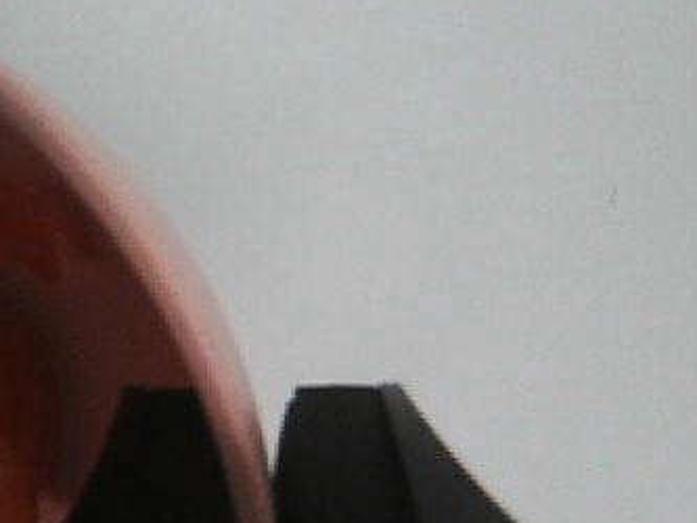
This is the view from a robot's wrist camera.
[INFO] proximity winner the spot at pixel 587,331 vs the spot at pixel 28,333: the spot at pixel 28,333
[INFO] the spot at pixel 233,103 depth value: 359 mm
[INFO] the spot at pixel 363,293 depth value: 362 mm
[INFO] estimated depth of the spot at pixel 534,243: 387 mm
[INFO] distance from camera to the spot at pixel 670,157: 412 mm
[INFO] the spot at pixel 524,342 camera depth: 379 mm
